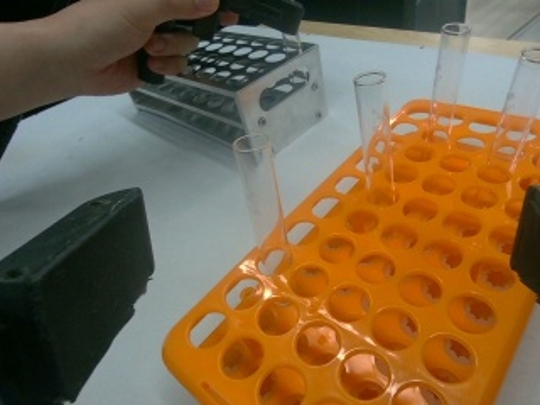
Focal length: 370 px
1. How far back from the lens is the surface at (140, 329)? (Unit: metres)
roughly 0.24 metres
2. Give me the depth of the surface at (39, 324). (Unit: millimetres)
roughly 58 millimetres
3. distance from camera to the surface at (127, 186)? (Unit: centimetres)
roughly 37 centimetres
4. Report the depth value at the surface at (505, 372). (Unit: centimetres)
roughly 12 centimetres
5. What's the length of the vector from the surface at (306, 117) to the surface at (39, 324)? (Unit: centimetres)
roughly 32 centimetres
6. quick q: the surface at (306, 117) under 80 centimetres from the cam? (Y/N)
Y
